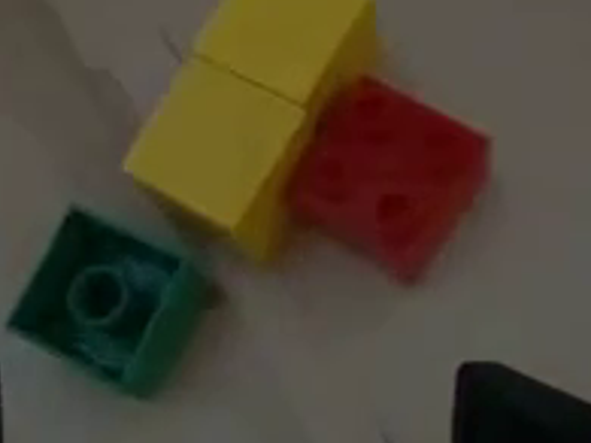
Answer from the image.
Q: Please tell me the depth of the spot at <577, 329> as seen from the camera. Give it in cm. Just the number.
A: 21.6
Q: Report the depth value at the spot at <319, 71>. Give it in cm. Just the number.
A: 20.9
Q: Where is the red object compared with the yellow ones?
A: next to them, on the right
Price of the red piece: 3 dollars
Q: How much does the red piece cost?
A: 3 dollars
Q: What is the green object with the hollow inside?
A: a toy building block
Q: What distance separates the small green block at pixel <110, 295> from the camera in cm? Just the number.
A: 21.4
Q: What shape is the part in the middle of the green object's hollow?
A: a round ring
